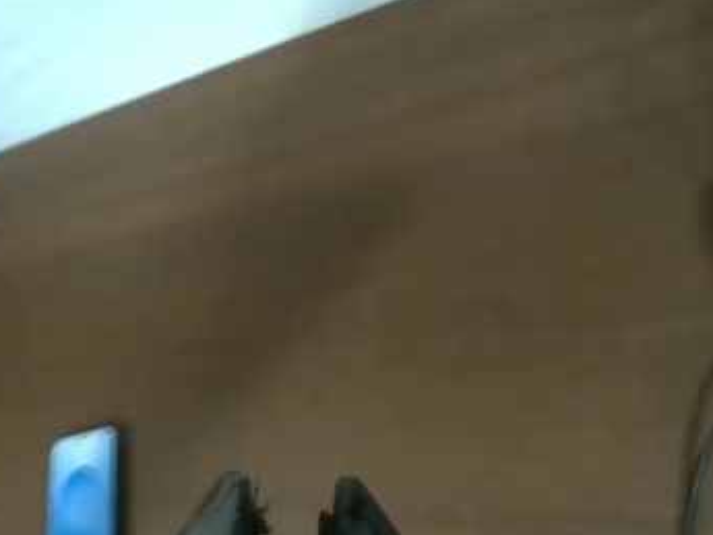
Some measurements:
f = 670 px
Compute the depth of point x=360, y=465 in camera coordinates. No need to be exact. Reply in plain English. -> The z-distance from the camera to point x=360, y=465 is 0.42 m.
In this picture, how far from the camera is point x=573, y=224? No need to be exact. Reply in plain English. -> Point x=573, y=224 lies at roughly 0.42 m from the camera.
Compute the norm of the vector from point x=616, y=143 to point x=391, y=531. No need to be exact. Reply in plain English. -> A string stretched from point x=616, y=143 to point x=391, y=531 would measure 0.39 m.
Along the viewing direction, how far away is point x=89, y=112? No need to be exact. Reply in plain English. -> Measured from the camera, point x=89, y=112 is 0.67 m away.
Is the distance from the camera to point x=116, y=21 greater than the distance to point x=391, y=531? Reply YES or NO. -> YES.
How far is point x=89, y=112 from point x=573, y=224? No need to be exact. Reply in plain English. -> The distance of point x=89, y=112 from point x=573, y=224 is about 0.50 m.
What is the distance between the camera and point x=616, y=143? No need to be exact. Reply in plain English. -> The distance from the camera to point x=616, y=143 is 0.42 m.
Let me check the distance from point x=261, y=455 to point x=360, y=465. No need to be exact. Reply in plain English. -> The vector from point x=261, y=455 to point x=360, y=465 has a length of 0.08 m.
